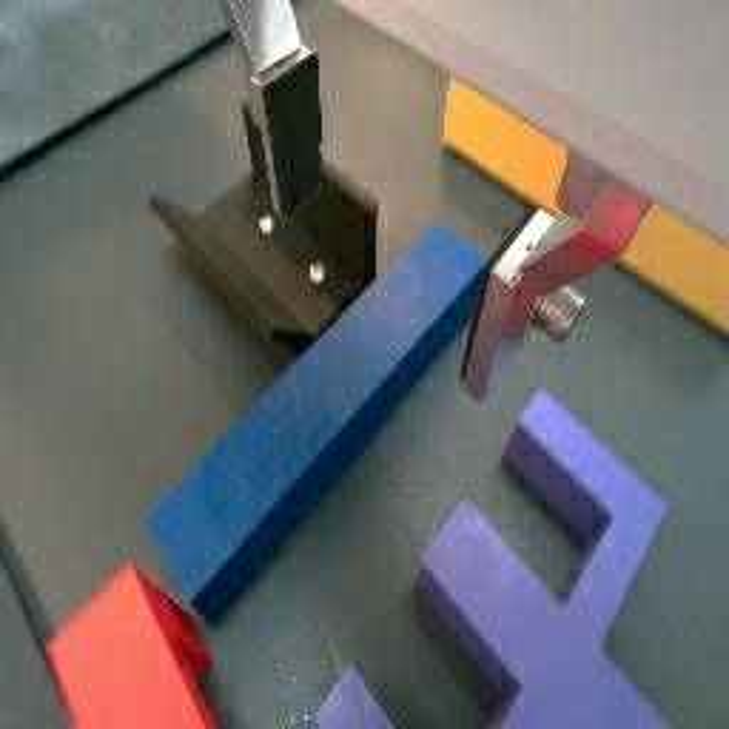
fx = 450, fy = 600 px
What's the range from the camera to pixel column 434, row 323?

Its depth is about 9.4in.

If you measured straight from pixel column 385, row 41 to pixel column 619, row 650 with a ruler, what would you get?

roughly 16.3in

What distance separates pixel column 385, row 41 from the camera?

16.9in or so.

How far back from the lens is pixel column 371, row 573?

It's roughly 8.6in from the lens.

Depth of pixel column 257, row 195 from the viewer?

It's 12.8in away.

